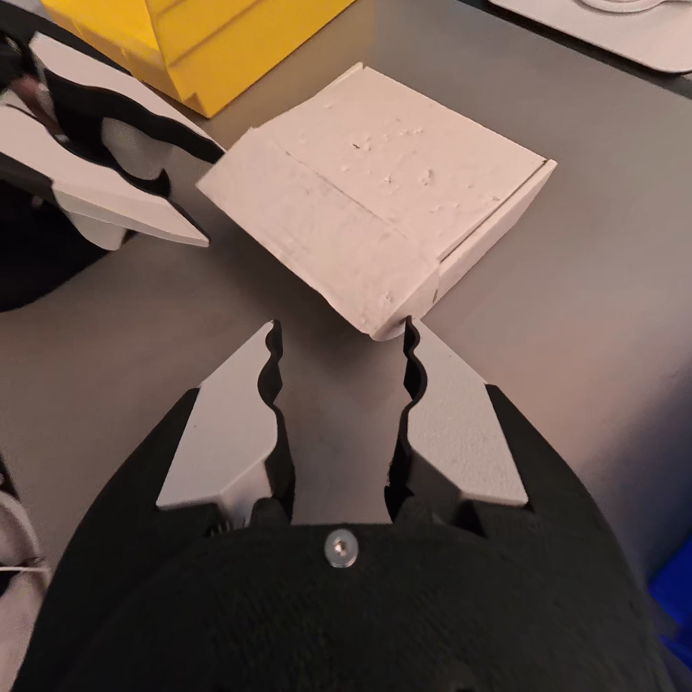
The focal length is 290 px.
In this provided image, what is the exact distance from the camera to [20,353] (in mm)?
217

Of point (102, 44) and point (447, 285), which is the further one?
point (102, 44)

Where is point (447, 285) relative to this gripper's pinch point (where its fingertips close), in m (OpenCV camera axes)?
(0.062, -0.023, 0.019)

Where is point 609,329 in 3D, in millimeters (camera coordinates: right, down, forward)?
(170, -11, 188)

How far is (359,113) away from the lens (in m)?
0.19

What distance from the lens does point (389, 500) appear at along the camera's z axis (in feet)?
0.54

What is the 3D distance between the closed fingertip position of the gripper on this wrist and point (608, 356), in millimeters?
170

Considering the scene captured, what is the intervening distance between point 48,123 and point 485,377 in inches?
12.10

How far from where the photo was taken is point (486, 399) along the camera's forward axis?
8.6 centimetres

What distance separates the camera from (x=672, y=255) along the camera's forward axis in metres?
0.20

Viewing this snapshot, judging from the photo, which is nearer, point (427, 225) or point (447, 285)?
point (427, 225)

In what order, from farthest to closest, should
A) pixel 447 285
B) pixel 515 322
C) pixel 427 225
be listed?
pixel 515 322
pixel 447 285
pixel 427 225

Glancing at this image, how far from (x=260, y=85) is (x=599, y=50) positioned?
329mm

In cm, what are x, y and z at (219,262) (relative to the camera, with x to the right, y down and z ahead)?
(-10.0, -6.6, 23.0)

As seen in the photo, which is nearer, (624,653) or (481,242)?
(624,653)

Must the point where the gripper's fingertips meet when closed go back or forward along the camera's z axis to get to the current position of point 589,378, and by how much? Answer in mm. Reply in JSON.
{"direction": "forward", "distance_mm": 26}

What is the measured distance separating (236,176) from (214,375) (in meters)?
0.14

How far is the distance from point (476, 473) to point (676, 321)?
222mm

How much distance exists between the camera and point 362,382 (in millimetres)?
190

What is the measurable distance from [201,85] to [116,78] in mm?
126

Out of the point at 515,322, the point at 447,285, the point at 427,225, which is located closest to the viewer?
the point at 427,225

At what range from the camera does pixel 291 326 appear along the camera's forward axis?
20.7 centimetres

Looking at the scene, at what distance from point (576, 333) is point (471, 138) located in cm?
13.8

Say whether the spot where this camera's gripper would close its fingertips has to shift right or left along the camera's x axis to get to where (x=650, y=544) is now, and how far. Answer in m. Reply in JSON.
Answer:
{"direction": "right", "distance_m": 0.158}

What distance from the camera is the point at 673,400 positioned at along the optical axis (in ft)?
0.56

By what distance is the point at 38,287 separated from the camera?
0.740ft

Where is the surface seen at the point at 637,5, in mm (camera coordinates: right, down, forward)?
(280, -327, 278)
